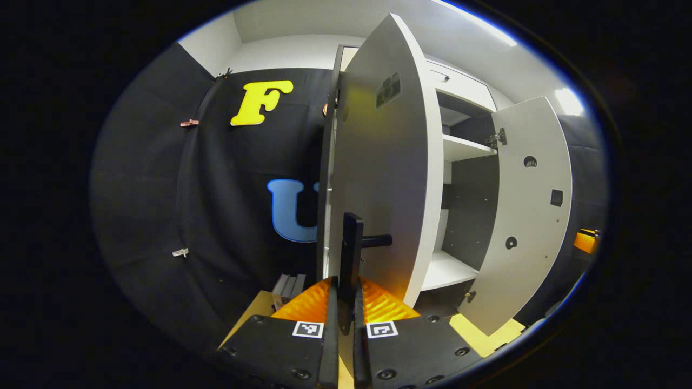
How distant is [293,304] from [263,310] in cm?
75.1

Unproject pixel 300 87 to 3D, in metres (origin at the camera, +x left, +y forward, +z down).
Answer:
(0.216, 0.672, -0.616)

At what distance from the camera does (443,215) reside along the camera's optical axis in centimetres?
66.8

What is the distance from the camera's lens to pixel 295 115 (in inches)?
26.81

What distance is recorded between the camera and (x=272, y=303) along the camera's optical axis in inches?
24.58

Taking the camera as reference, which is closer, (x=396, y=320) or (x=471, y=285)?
(x=396, y=320)

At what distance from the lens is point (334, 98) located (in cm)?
31.0

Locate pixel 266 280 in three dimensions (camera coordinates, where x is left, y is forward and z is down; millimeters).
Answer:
(394, 721, 474)

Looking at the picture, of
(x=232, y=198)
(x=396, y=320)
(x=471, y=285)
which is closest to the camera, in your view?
(x=396, y=320)

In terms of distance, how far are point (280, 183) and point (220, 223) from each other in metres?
0.374

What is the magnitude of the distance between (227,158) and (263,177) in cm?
21.5

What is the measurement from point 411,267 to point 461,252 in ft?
2.010

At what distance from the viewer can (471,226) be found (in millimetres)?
507

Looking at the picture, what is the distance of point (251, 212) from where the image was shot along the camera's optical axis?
68.6 centimetres

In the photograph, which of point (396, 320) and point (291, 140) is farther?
point (291, 140)

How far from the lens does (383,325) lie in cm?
6.3

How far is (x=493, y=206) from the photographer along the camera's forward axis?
1.291 feet

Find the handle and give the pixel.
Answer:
(351, 259)
